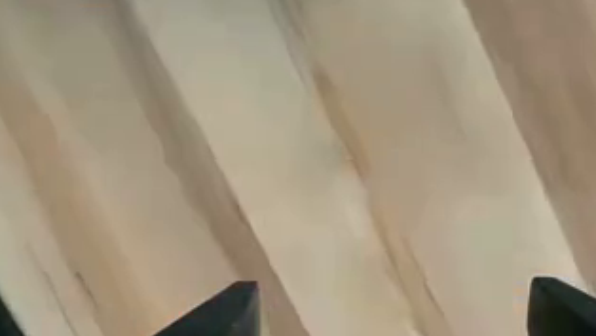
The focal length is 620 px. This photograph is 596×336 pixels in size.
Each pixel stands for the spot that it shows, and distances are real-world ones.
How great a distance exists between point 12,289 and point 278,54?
0.125 metres

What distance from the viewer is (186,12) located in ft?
0.622

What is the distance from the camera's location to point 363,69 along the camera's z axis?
184 millimetres

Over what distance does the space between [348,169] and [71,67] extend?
9.3 cm

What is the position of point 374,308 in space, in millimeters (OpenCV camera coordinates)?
(25, 46, 198)

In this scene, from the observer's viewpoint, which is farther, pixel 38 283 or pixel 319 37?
pixel 38 283

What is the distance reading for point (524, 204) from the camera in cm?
18.3

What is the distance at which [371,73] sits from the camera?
184 millimetres

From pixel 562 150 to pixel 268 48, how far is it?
3.66 inches

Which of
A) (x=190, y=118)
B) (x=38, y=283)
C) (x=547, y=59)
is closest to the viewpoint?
(x=547, y=59)

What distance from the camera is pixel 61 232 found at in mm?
212

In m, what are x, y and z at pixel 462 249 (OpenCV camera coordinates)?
(0.052, 0.026, 0.189)

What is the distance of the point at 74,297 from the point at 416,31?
145mm

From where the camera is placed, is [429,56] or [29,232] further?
[29,232]

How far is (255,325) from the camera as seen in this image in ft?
0.326

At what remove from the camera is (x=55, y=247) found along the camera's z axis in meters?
0.213

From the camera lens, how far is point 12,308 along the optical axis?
8.70 inches

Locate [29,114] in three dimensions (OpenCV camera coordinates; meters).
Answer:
(-0.086, -0.017, 0.205)

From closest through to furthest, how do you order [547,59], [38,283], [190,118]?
[547,59]
[190,118]
[38,283]

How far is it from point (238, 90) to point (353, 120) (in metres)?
0.037

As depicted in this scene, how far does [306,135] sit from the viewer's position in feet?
0.625

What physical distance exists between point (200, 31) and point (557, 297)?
13.5 cm
